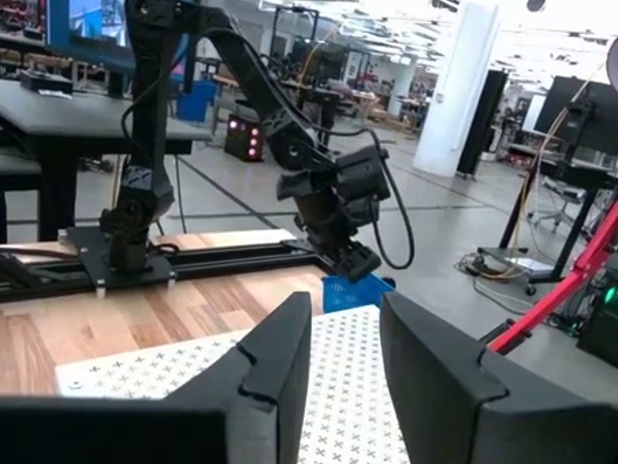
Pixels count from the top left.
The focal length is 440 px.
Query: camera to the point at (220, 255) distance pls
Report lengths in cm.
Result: It's roughly 82.2 cm from the lens.
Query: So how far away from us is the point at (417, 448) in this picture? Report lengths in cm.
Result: The point at (417, 448) sits about 8.1 cm away.
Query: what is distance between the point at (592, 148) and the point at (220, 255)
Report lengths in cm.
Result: I get 289.9 cm.
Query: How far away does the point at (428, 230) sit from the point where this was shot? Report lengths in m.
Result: 4.157 m or so.
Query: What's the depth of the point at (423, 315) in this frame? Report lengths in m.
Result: 0.090 m, roughly.
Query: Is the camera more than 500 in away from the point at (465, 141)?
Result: no
